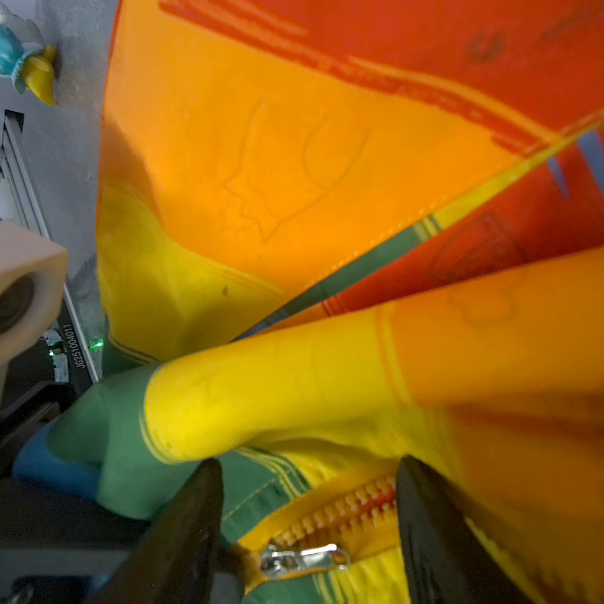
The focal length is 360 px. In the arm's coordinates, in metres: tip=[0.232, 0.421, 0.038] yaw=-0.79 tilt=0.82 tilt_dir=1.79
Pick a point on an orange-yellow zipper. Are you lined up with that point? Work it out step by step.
Orange-yellow zipper: at (336, 525)
Going straight down, the gripper lands at: (319, 467)
Offset right in the image ≈ 0.005 m
Offset up in the image ≈ -0.013 m
Image right, in the arm's axes = (cos(yaw), sin(yaw)) = (cos(-0.79), sin(-0.79)) = (0.704, -0.710)
Image up, in the arm's axes = (-sin(yaw), cos(yaw)) = (0.710, 0.704)
Move = offset right * image right + offset up * image up = 0.005 * (0.704, -0.710) + (-0.013) * (0.710, 0.704) = (-0.006, -0.013) m
New position = tip + move = (0.232, 0.421) + (-0.006, -0.013) = (0.226, 0.408) m
Distance to move = sqrt((-0.006)^2 + (-0.013)^2) = 0.014 m
Lined up (within 0.02 m)? 0.014 < 0.02, so yes
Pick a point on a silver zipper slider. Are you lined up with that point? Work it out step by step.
Silver zipper slider: at (283, 562)
Going straight down, the gripper lands at: (319, 467)
Offset right in the image ≈ -0.008 m
Offset up in the image ≈ -0.027 m
Image right, in the arm's axes = (cos(yaw), sin(yaw)) = (cos(-0.79), sin(-0.79)) = (0.704, -0.710)
Image up, in the arm's axes = (-sin(yaw), cos(yaw)) = (0.710, 0.704)
Move = offset right * image right + offset up * image up = -0.008 * (0.704, -0.710) + (-0.027) * (0.710, 0.704) = (-0.025, -0.013) m
New position = tip + move = (0.232, 0.421) + (-0.025, -0.013) = (0.207, 0.408) m
Distance to move = sqrt((-0.025)^2 + (-0.013)^2) = 0.028 m
Lined up (within 0.02 m)? 0.028 >= 0.02, so no
